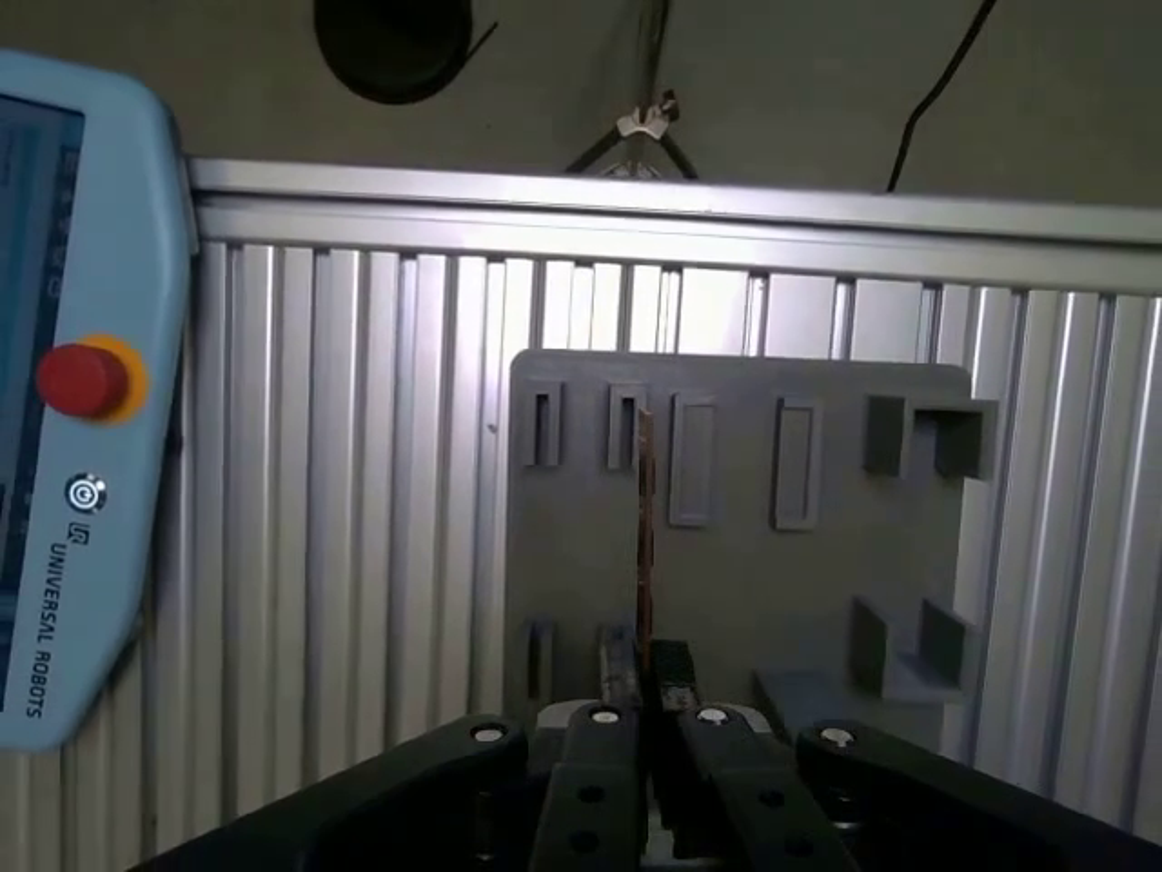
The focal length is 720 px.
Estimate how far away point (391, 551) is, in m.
0.336
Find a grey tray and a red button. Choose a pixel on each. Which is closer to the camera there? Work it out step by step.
Grey tray: at (763, 582), depth ≈ 32.8 cm
Red button: at (80, 382), depth ≈ 27.9 cm
Compare the depths: 27.9 < 32.8
Answer: red button
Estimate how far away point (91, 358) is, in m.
0.279
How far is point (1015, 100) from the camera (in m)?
1.088
